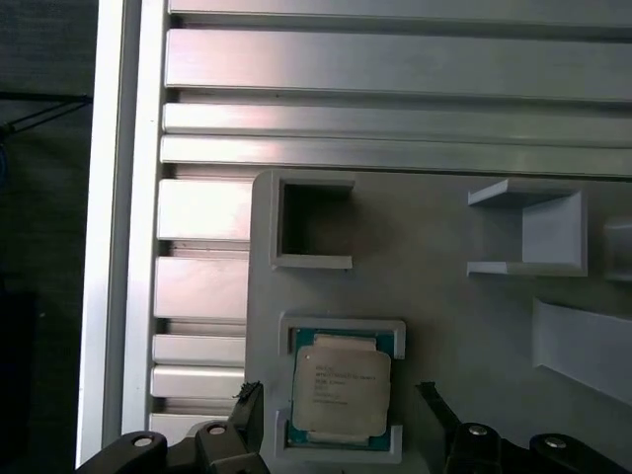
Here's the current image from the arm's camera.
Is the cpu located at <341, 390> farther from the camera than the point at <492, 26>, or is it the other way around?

point at <492, 26>

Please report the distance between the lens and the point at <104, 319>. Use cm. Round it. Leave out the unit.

20

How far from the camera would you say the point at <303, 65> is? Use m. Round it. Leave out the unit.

0.20

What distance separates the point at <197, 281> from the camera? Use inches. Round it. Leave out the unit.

8

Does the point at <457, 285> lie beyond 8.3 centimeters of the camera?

Yep.

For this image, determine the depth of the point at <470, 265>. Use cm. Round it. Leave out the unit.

19

